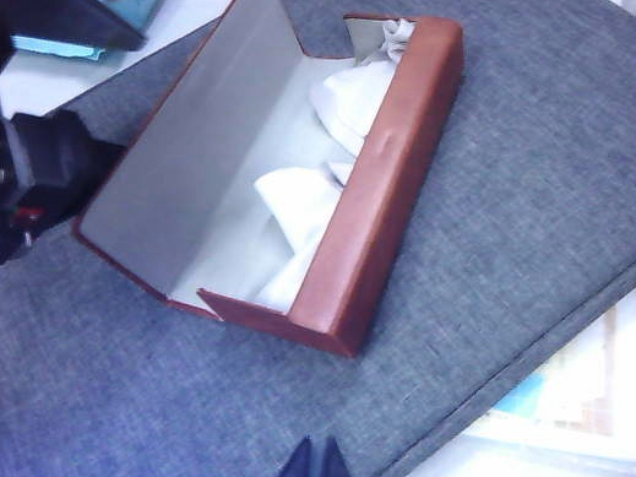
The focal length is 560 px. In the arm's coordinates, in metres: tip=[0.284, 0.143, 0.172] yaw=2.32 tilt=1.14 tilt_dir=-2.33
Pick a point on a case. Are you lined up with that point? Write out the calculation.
Case: pixel (179, 217)
Spot straight below the gripper: below the image
Error right in the image ~ -0.093 m
Error up in the image ~ 0.119 m
Image right, in the arm's axes = (cos(yaw), sin(yaw)) = (cos(2.32), sin(2.32)) = (-0.681, 0.732)
Image up, in the arm's axes = (-sin(yaw), cos(yaw)) = (-0.732, -0.681)
Move = error right * image right + error up * image up = -0.093 * (-0.681, 0.732) + 0.119 * (-0.732, -0.681) = (-0.024, -0.149) m
Target = tip + move = (0.284, 0.143) + (-0.024, -0.149) = (0.260, -0.006) m
Distance to move = sqrt((-0.024)**2 + (-0.149)**2) = 0.151 m
Lined up (within 0.02 m)? 0.151 >= 0.02, so no
